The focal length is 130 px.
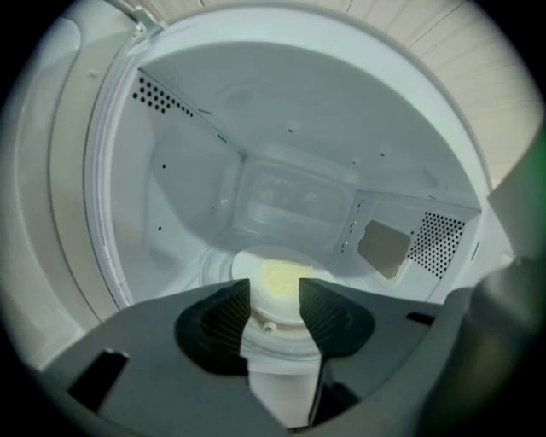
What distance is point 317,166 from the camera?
0.233 m

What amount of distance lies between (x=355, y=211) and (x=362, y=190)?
0.159 feet

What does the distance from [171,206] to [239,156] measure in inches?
6.54

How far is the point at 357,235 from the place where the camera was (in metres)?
0.234

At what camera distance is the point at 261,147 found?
208mm

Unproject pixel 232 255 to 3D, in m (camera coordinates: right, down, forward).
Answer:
(-0.066, 0.061, 0.194)

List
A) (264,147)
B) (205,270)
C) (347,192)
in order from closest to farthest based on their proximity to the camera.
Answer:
(205,270)
(264,147)
(347,192)

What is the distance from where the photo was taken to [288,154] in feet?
0.720

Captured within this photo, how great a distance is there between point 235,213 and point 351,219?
0.878 ft

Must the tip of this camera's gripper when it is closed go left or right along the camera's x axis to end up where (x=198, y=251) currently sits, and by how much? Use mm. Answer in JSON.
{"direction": "left", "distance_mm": 119}

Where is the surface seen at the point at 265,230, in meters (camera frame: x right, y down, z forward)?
(-0.021, 0.031, 0.307)

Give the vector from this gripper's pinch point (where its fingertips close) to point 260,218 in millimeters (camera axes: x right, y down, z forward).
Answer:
(-40, -51, 192)

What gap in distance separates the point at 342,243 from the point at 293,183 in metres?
0.181

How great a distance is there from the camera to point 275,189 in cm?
28.3

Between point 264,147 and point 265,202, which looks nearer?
point 264,147

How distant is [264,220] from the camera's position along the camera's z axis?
0.303 metres

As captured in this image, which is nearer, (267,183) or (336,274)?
(336,274)

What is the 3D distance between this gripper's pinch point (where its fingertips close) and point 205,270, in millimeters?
106

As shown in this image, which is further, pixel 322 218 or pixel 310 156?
pixel 322 218

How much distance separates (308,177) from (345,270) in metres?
0.210

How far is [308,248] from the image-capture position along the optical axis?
300 millimetres

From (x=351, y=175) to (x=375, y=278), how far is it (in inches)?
7.47

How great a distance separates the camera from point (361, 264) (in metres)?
0.199

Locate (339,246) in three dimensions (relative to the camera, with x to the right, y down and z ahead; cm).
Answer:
(15.6, 7.0, 28.4)

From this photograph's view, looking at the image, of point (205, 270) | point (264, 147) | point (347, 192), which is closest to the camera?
point (205, 270)

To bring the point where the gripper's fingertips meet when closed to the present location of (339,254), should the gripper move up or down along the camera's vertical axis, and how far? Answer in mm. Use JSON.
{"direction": "down", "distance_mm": 35}

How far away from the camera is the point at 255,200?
0.291m
